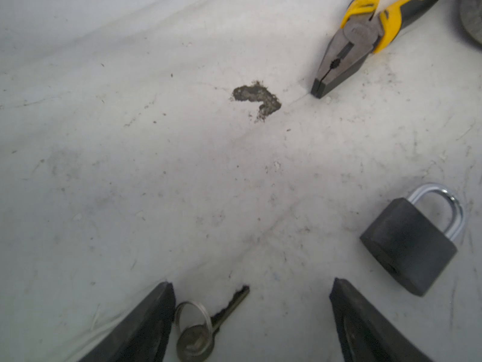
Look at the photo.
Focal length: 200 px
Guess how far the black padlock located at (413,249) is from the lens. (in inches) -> 3.6 inches
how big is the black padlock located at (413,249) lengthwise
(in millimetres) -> 51 millimetres
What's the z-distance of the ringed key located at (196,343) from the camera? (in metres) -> 0.091 metres
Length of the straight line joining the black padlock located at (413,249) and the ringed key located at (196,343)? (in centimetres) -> 10.6 centimetres
